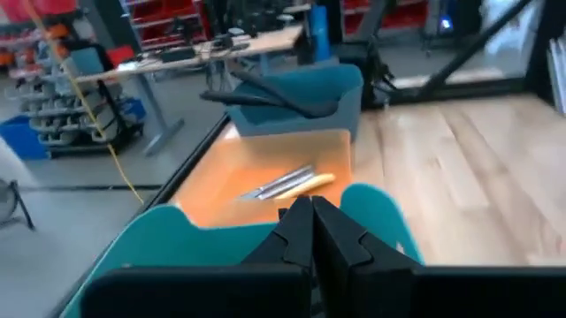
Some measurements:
My fingers vs the small yellow-handled knife: how far apart, left to right? Answer in inches. Format: JSON Positive means right. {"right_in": 2.1}
What's the depth to the small yellow-handled knife? Answer in inches. Format: JSON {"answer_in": 19.2}
